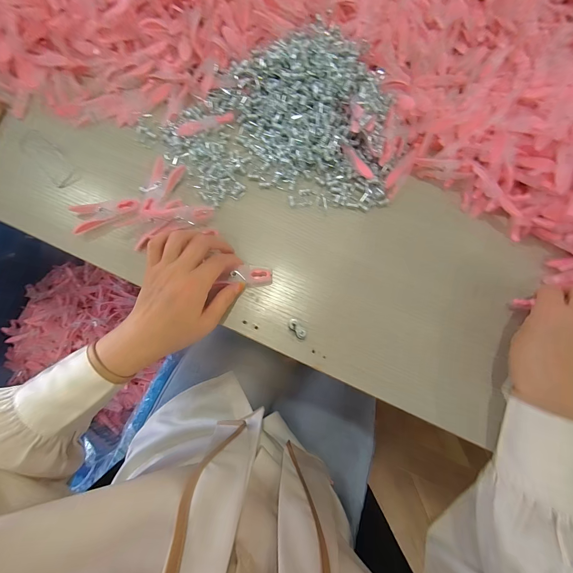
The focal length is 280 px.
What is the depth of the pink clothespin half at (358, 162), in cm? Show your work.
Edge pixels: (343, 146), (371, 180)
True size ~ 5.7 cm
Size in pixels = sqrt((371 - 343)**2 + (180 - 146)**2) = 44 px
Depth = focal length * true size / size in pixels = 280 * 5.7 / 44 = 36.3 cm
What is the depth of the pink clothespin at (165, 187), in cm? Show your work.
Edge pixels: (161, 158), (161, 208)
True size ~ 6.2 cm
Size in pixels = 208 - 158 = 50 px
Depth = focal length * true size / size in pixels = 280 * 6.2 / 50 = 34.7 cm
